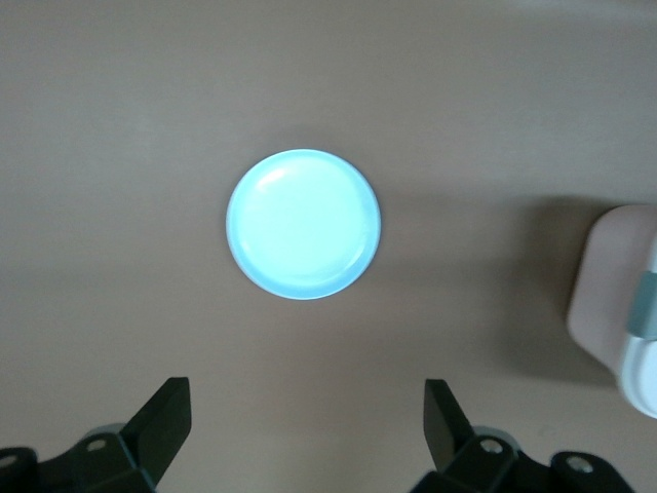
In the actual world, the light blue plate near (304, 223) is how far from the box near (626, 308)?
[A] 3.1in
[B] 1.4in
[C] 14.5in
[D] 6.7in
C

